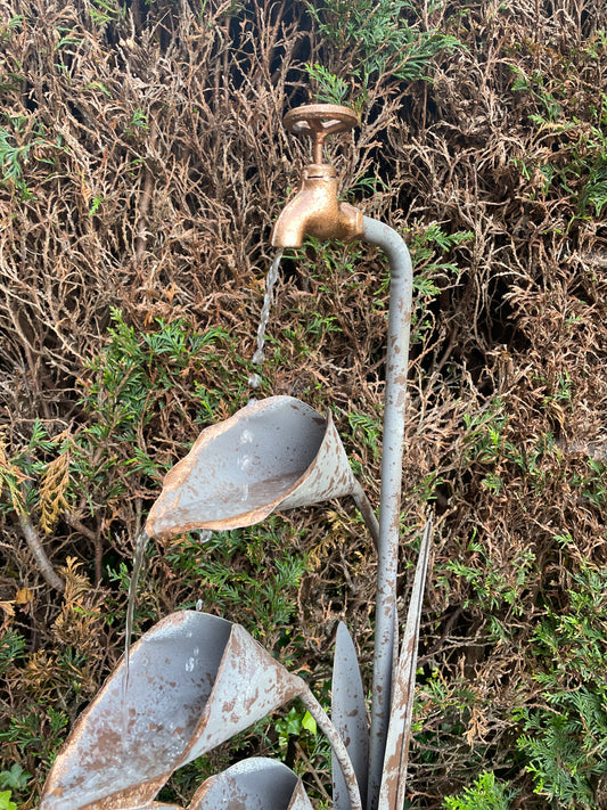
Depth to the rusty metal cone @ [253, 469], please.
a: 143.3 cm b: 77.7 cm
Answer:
b
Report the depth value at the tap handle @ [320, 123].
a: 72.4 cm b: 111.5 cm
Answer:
a
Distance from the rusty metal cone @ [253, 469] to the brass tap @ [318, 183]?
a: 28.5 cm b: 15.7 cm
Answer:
a
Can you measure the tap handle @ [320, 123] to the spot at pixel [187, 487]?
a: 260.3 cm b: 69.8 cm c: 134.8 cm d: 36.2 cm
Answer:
d
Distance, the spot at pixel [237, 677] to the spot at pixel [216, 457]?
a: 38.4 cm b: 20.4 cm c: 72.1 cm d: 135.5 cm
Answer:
b
